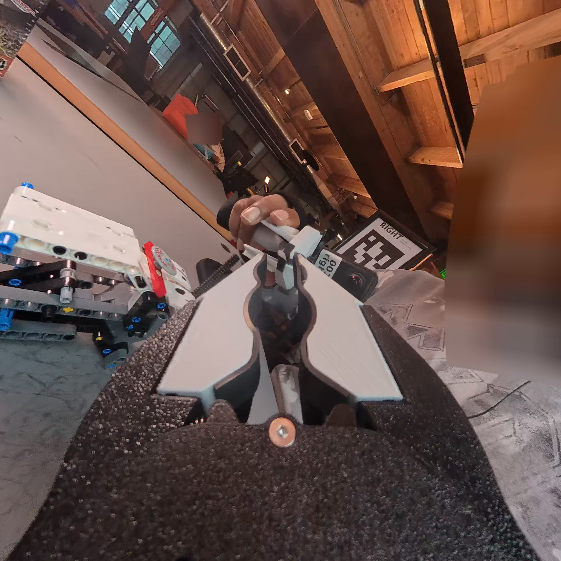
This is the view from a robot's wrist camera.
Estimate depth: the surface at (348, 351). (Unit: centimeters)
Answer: Around 7.5 cm.
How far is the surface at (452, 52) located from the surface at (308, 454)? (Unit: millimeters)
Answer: Best guess: 3507 mm.
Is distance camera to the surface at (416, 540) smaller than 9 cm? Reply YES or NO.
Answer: YES
